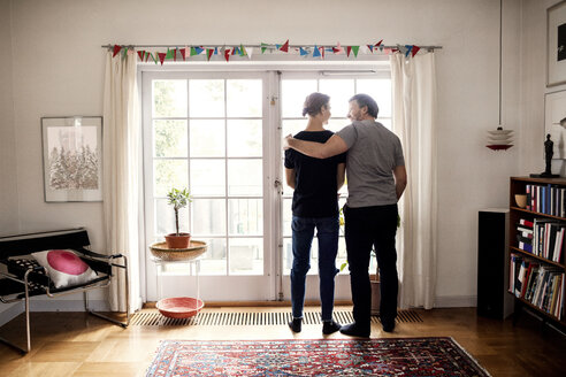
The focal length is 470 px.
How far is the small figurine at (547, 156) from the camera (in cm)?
340.4
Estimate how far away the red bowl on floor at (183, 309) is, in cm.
381.7
